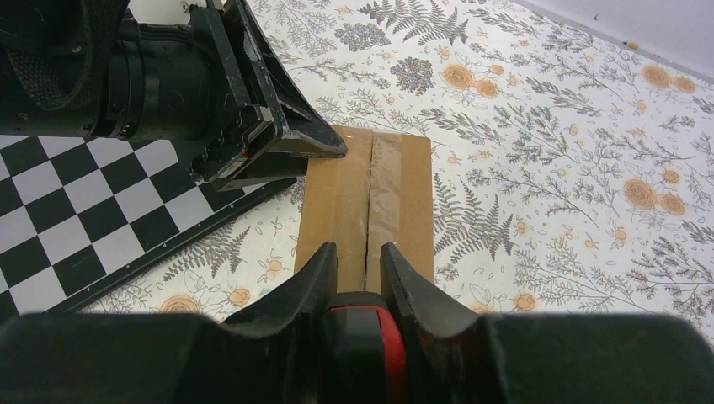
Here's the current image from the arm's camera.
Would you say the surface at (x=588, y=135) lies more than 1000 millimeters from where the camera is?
no

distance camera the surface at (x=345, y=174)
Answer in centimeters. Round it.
approximately 28 centimeters

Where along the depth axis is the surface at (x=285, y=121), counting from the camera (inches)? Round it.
approximately 8 inches

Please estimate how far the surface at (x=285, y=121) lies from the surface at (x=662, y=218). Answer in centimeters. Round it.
approximately 46 centimeters

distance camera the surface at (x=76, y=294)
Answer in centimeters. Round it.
approximately 32 centimeters

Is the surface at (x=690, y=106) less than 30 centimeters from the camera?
no

